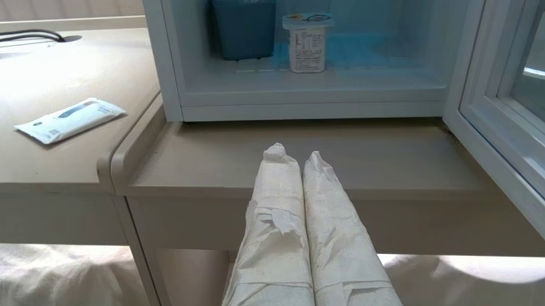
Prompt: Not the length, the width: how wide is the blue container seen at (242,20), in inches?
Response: 3 inches

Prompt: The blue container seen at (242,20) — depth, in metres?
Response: 0.55 metres

